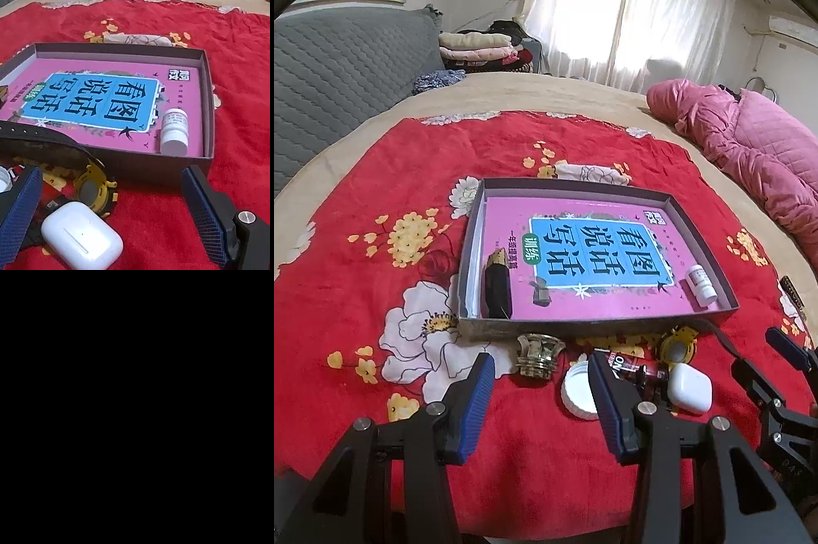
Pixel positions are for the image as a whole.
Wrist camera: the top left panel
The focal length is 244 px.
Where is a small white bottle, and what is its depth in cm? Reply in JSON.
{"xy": [174, 130], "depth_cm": 21.3}
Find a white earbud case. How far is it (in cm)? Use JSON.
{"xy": [82, 242], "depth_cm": 15.1}
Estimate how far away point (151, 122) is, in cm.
26.7
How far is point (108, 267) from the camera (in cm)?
14.4
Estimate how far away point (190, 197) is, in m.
0.100
